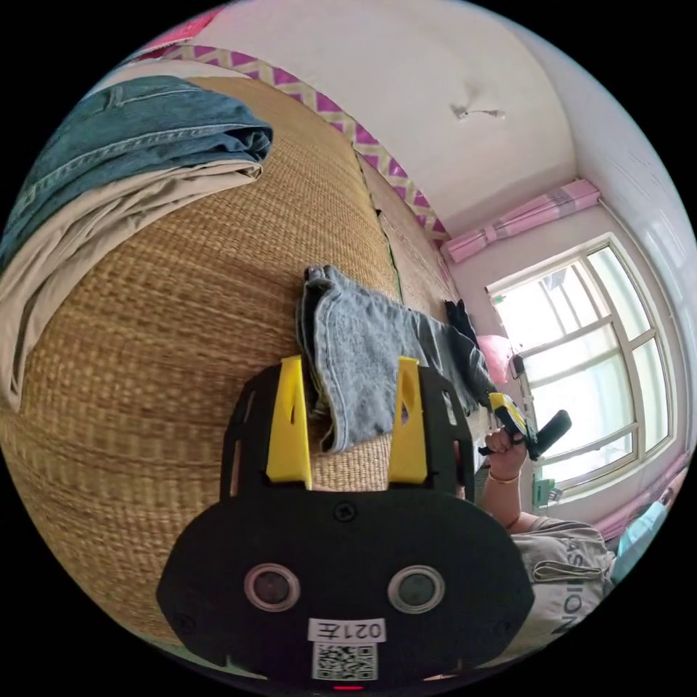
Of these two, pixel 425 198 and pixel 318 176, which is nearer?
pixel 318 176

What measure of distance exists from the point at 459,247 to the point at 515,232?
2.646ft

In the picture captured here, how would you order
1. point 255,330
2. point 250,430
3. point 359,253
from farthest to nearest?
1. point 359,253
2. point 255,330
3. point 250,430

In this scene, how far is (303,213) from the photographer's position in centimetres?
31.6

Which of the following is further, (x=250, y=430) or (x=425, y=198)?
(x=425, y=198)

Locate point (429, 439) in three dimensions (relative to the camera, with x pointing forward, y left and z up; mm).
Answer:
(72, -30, -33)

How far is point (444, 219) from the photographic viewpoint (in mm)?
2076

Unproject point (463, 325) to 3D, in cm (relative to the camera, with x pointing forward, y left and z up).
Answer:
(92.9, -56.5, 14.6)

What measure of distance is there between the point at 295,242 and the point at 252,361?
0.662ft

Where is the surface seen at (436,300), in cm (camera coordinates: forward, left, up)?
(91.9, -41.5, 26.0)

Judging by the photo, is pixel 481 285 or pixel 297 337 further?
pixel 481 285

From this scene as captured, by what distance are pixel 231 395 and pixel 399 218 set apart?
1302 millimetres

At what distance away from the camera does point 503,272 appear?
6.199ft

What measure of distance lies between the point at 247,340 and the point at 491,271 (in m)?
2.725

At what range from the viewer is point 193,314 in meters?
0.147

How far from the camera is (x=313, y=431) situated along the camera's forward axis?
0.205m

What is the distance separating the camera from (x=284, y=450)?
2.71 inches

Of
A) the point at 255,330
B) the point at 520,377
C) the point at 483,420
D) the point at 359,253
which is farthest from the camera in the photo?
the point at 520,377

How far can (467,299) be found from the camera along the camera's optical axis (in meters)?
2.146

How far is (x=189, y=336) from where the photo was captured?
14.0 centimetres

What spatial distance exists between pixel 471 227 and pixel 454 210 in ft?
1.350

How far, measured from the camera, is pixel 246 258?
20.5 centimetres

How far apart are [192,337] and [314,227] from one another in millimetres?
293
